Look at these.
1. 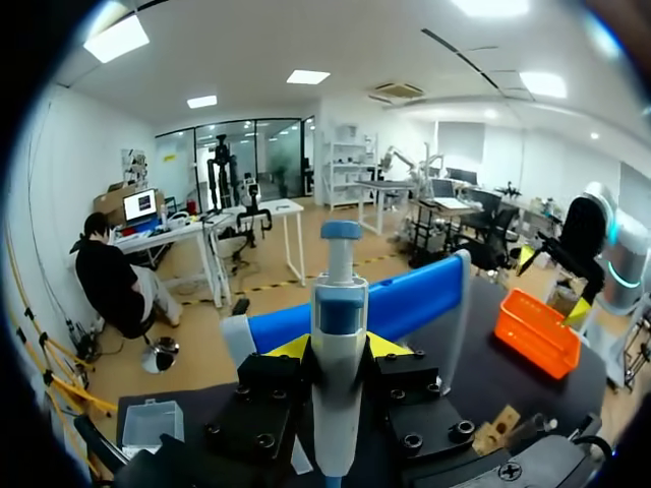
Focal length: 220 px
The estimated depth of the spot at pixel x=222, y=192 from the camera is 251 cm.
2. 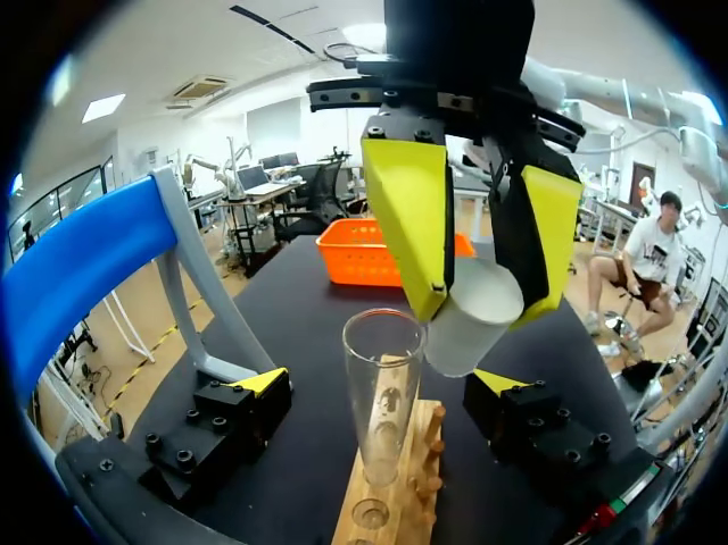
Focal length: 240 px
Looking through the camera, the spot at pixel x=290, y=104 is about 412 cm away.
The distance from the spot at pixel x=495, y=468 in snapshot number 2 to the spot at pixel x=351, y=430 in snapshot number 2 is 16 cm.
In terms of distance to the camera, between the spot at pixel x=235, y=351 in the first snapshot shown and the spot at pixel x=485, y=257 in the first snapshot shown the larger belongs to the spot at pixel x=485, y=257 in the first snapshot shown.
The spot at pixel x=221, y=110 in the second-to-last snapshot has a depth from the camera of 376 cm.
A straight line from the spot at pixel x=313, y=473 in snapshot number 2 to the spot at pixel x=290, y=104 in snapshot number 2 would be 609 cm long.
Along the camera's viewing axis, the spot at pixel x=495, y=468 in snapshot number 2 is 17 cm out.
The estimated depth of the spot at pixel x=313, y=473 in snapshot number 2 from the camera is 18 cm.
